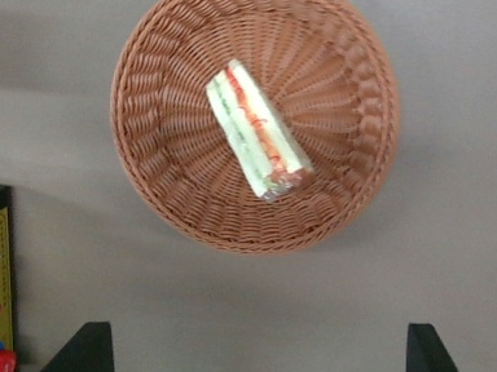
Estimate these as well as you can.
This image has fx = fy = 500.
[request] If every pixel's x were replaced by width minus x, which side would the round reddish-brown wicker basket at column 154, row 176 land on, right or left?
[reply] right
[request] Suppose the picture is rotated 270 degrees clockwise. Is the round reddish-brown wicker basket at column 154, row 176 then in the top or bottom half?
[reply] bottom
